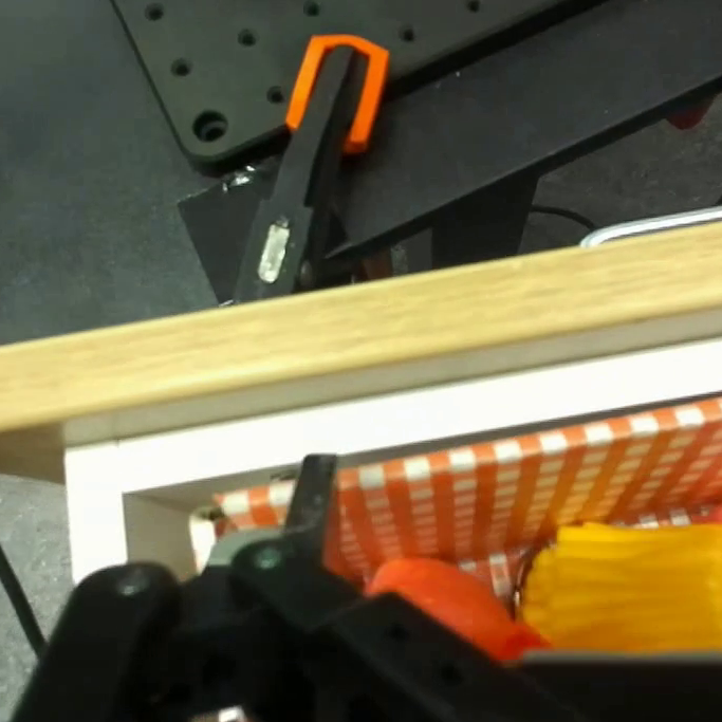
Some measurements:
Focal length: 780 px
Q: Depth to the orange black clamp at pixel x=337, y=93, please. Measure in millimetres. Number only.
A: 248
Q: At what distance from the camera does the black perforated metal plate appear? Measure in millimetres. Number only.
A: 274
